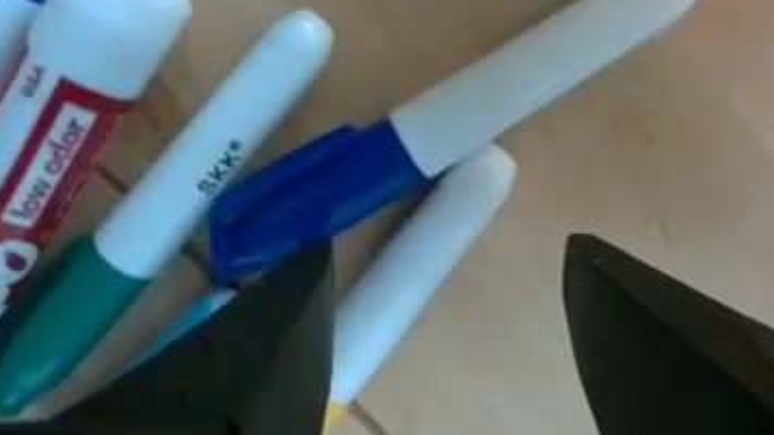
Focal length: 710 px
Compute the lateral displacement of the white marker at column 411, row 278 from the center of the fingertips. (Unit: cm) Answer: Left by 0.8 cm.
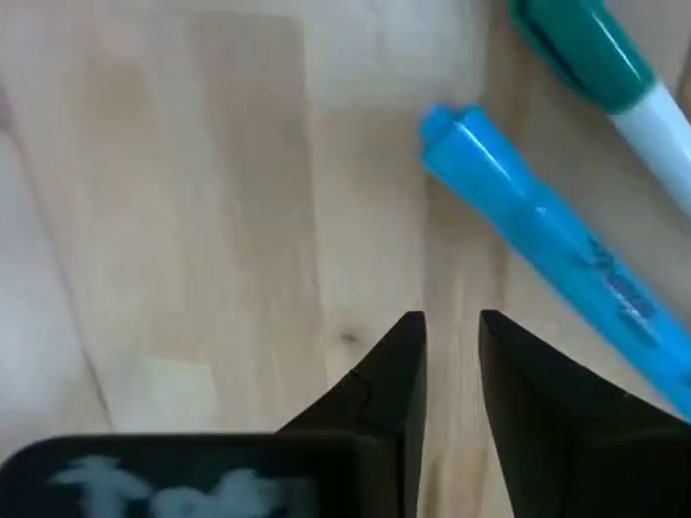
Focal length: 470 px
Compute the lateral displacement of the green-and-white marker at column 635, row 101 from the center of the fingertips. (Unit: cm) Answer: Right by 3.4 cm.
